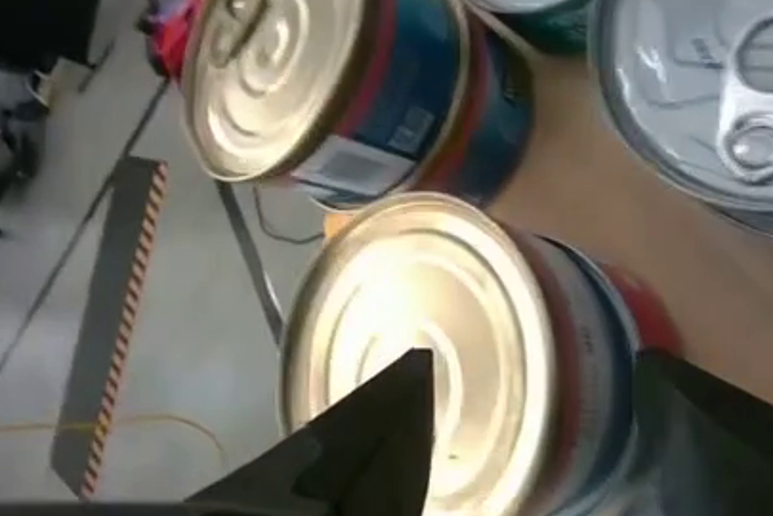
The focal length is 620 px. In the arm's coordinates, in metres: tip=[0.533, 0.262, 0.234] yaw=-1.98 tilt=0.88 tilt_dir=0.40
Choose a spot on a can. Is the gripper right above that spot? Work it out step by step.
Can: at (325, 52)
Where the gripper would land: (557, 374)
Offset right in the picture ≈ -0.057 m
Offset up in the picture ≈ 0.081 m
Picture right, in the arm's axes = (cos(yaw), sin(yaw)) = (cos(-1.98), sin(-1.98)) = (-0.398, -0.917)
Picture up, in the arm's axes = (-sin(yaw), cos(yaw)) = (0.917, -0.398)
Move = offset right × picture right + offset up × picture up = -0.057 × (-0.398, -0.917) + 0.081 × (0.917, -0.398) = (0.097, 0.020) m
Target = tip + move = (0.533, 0.262) + (0.097, 0.020) = (0.630, 0.282) m
Length of the move = √(0.097² + 0.020²) = 0.099 m
Lined up (within 0.02 m)? 0.099 ≥ 0.02, so no
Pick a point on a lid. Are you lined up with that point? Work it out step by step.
Lid: at (418, 281)
Where the gripper would land: (557, 374)
Offset right in the picture ≈ -0.033 m
Offset up in the picture ≈ 0.021 m
Picture right, in the arm's axes = (cos(yaw), sin(yaw)) = (cos(-1.98), sin(-1.98)) = (-0.398, -0.917)
Picture up, in the arm's axes = (-sin(yaw), cos(yaw)) = (0.917, -0.398)
Move = offset right × picture right + offset up × picture up = -0.033 × (-0.398, -0.917) + 0.021 × (0.917, -0.398) = (0.032, 0.022) m
Target = tip + move = (0.533, 0.262) + (0.032, 0.022) = (0.565, 0.284) m
Length of the move = √(0.032² + 0.022²) = 0.039 m
Lined up (within 0.02 m)? 0.039 ≥ 0.02, so no
